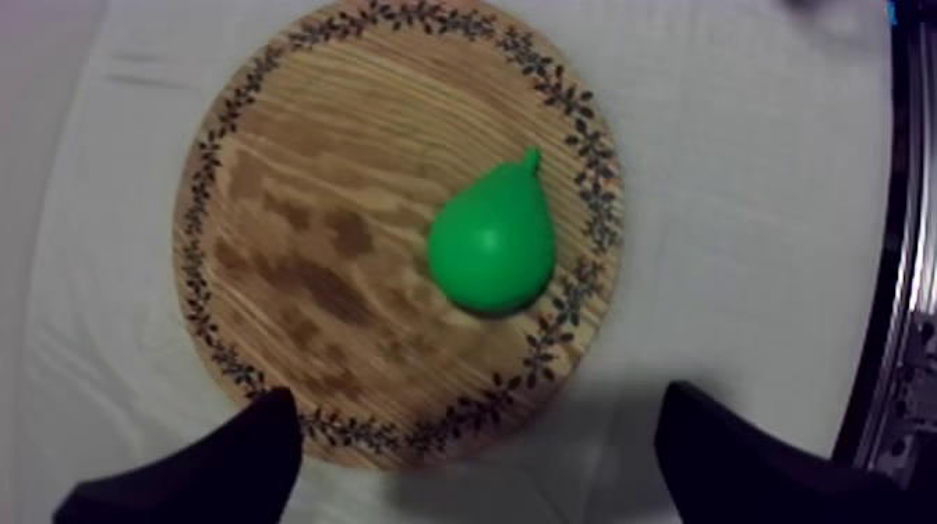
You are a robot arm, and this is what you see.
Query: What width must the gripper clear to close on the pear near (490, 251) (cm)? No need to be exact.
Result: 7 cm
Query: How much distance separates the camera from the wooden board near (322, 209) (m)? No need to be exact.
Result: 0.37 m
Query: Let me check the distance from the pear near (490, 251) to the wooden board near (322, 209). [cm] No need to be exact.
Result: 15 cm
